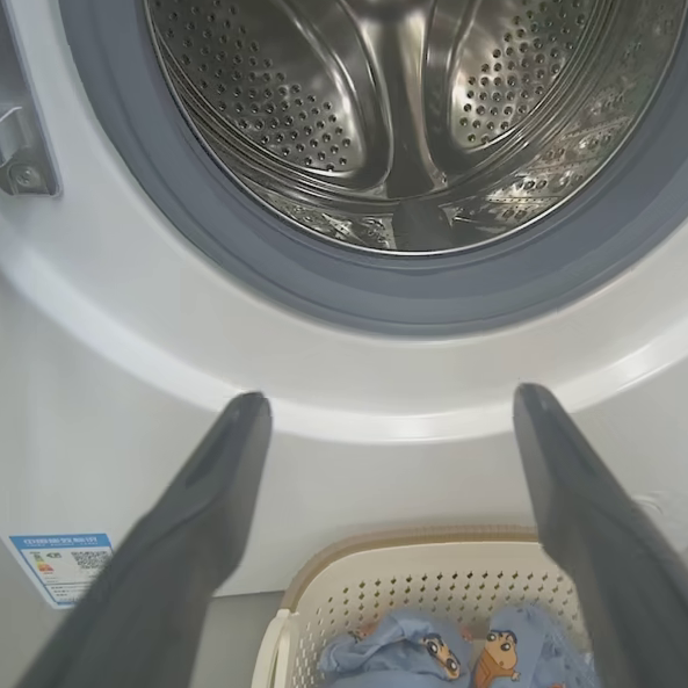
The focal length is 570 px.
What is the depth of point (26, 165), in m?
0.249
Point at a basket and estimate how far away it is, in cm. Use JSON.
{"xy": [451, 573], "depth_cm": 43.8}
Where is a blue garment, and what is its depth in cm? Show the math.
Position in the image: (395, 670)
Opposite edges: (321, 671), (469, 671)
Apparent size = 469 − 321 = 148 px
Physical size ≈ 10.5 cm
Distance from the camera = focal length × physical size ÷ apparent size = 570 × 10.5 ÷ 148 = 40.4 cm
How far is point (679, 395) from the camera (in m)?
0.391
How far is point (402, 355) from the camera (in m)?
0.359
